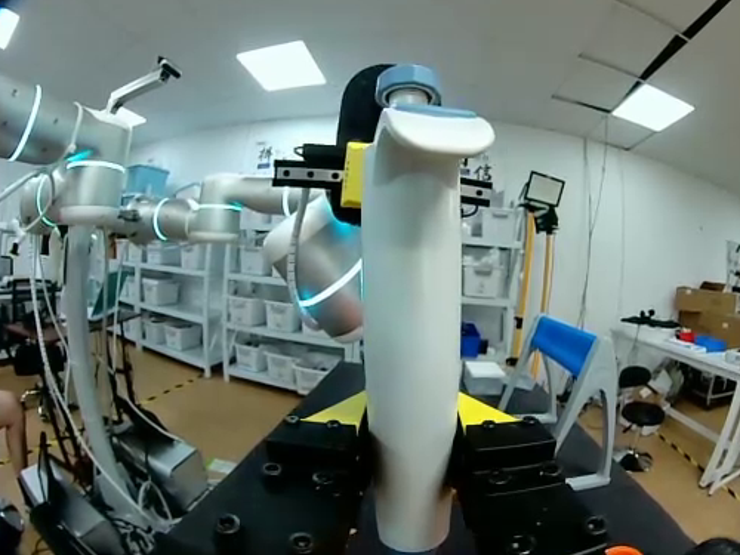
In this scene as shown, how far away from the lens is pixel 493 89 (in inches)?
80.98

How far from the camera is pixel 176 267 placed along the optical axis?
105.45 inches

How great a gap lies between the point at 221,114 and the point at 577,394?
378.1 centimetres

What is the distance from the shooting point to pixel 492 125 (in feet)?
8.441

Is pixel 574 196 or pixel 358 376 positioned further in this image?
pixel 574 196

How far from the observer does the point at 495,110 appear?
7.793 ft

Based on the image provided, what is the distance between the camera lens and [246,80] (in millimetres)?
2227

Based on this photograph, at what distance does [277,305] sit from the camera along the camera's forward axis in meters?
2.398

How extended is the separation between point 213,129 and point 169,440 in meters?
3.482

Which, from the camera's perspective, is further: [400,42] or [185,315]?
[185,315]

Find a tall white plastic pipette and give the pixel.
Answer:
[407, 320]

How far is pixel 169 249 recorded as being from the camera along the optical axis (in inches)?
111.42

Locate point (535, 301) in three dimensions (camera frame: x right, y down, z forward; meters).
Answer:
(1.428, 0.208, 2.447)

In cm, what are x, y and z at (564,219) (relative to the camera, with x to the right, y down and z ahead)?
(176.8, -54.3, 243.4)

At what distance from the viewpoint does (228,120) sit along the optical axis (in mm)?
3022

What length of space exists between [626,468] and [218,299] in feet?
12.096

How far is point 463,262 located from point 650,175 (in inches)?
101.12

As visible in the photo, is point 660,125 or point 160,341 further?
point 160,341
